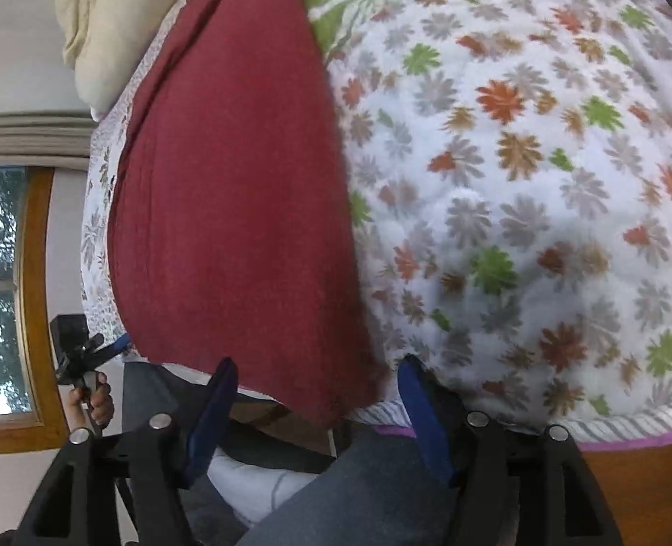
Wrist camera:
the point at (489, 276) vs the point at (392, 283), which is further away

The point at (392, 283).

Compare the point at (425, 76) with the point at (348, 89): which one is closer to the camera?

The point at (425, 76).

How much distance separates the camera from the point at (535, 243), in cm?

6.4 cm.

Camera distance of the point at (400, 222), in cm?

9.5 cm.

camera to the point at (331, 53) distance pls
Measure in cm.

10.5 cm.

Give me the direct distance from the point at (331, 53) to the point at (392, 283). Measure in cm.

10.2 cm.

